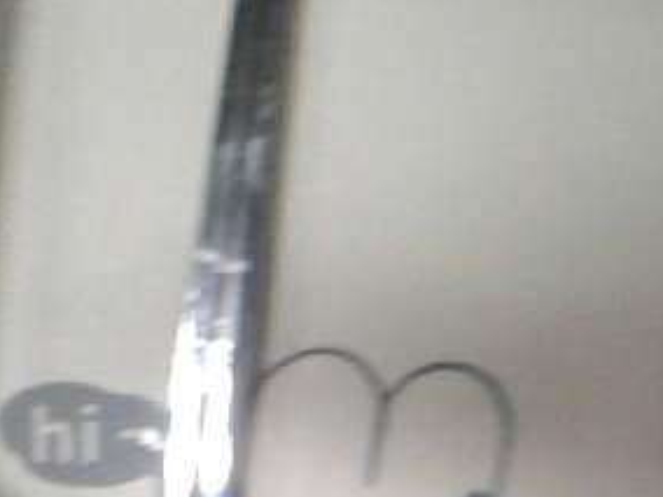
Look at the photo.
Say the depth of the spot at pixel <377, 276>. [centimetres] 19.3
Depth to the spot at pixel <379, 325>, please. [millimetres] 194
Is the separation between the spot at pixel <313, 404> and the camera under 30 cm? yes
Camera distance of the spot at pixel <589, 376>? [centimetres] 19.0
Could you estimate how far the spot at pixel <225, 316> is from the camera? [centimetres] 19.7
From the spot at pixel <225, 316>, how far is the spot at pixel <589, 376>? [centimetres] 6.3
